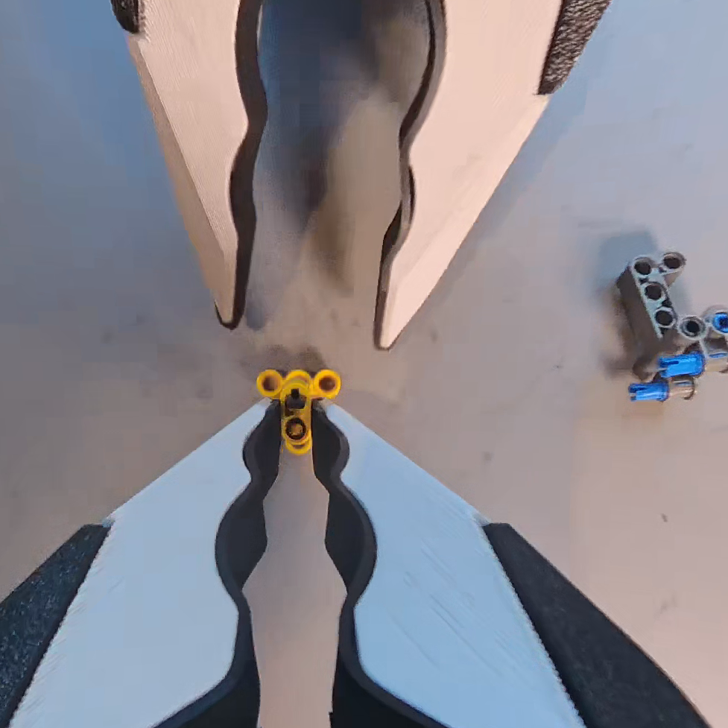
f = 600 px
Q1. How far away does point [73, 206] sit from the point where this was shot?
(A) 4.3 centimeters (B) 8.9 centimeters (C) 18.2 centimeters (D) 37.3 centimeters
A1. C

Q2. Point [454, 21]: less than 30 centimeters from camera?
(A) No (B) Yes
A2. B

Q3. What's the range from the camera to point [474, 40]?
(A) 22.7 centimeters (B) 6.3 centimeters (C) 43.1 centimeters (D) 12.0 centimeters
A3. D

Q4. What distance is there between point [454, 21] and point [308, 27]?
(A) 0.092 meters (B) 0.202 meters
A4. A

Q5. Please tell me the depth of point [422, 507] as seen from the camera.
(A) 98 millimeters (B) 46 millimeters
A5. A

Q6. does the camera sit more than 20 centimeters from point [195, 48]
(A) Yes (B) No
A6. B

